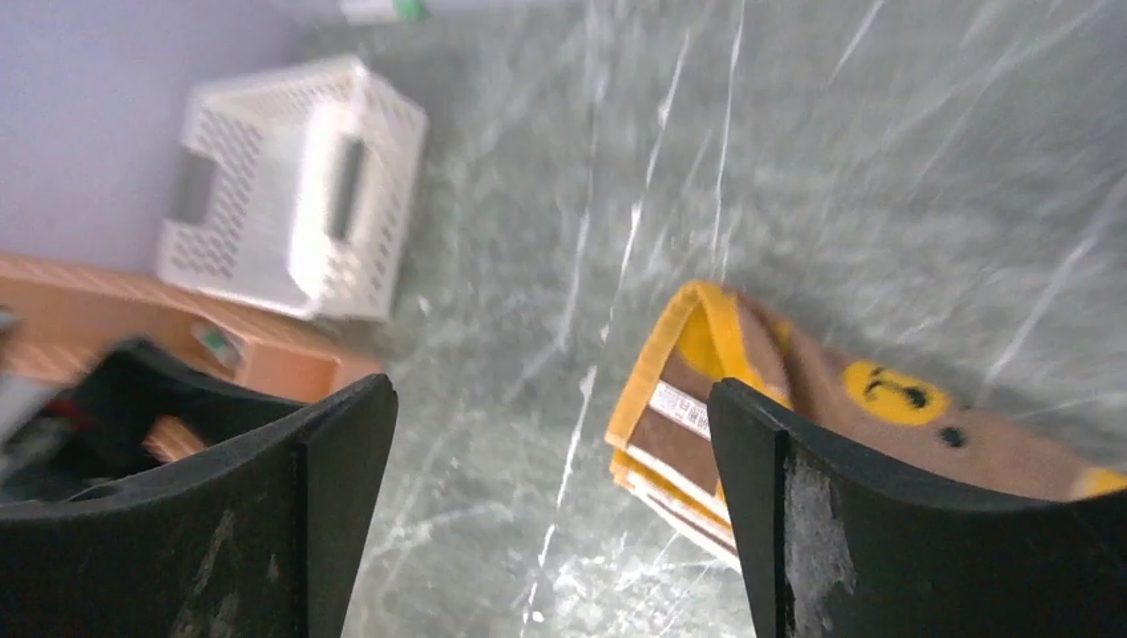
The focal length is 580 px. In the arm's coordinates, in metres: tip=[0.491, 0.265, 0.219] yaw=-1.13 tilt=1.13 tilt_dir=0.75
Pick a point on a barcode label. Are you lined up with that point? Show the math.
Barcode label: pixel (670, 402)
Going straight down, the gripper lands at: (770, 403)
Error right in the picture ≈ -0.053 m
Error up in the picture ≈ 0.001 m
Picture right, in the arm's axes = (cos(yaw), sin(yaw)) = (cos(-1.13), sin(-1.13)) = (0.427, -0.904)
Picture up, in the arm's axes = (-sin(yaw), cos(yaw)) = (0.904, 0.427)
Move = error right * picture right + error up * picture up = -0.053 * (0.427, -0.904) + 0.001 * (0.904, 0.427) = (-0.022, 0.048) m
Goal = tip + move = (0.491, 0.265) + (-0.022, 0.048) = (0.469, 0.313) m
Distance to move = sqrt((-0.022)^2 + 0.048^2) = 0.053 m
Lined up (within 0.02 m)? 0.053 >= 0.02, so no
